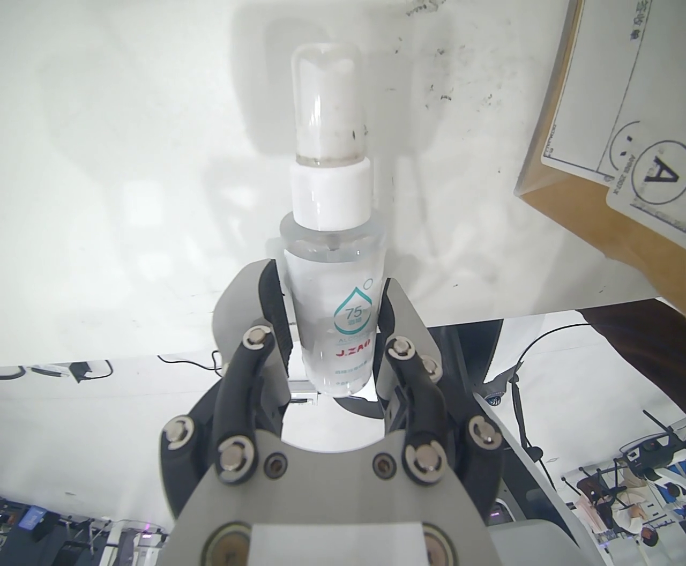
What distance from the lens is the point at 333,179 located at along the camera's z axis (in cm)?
7.6

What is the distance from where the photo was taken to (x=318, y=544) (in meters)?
0.05

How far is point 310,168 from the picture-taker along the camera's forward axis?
0.08 metres

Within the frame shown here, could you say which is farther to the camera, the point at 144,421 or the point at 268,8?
the point at 144,421

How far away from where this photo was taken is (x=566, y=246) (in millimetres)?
130

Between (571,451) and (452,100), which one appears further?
(571,451)

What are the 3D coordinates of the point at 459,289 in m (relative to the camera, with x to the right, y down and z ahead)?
(0.071, 0.002, 0.145)

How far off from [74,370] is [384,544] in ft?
5.13

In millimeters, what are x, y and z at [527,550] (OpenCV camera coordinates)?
(258, 354, 299)

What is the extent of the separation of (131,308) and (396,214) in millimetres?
152

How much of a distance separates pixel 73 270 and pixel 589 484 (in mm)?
5200

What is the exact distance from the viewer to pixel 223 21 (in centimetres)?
7.2

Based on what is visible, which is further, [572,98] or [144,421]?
[144,421]

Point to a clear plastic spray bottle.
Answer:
(330, 230)

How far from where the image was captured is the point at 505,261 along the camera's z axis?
0.13m

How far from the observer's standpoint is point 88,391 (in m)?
1.23

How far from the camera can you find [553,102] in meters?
0.08

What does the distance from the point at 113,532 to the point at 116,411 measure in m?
2.40
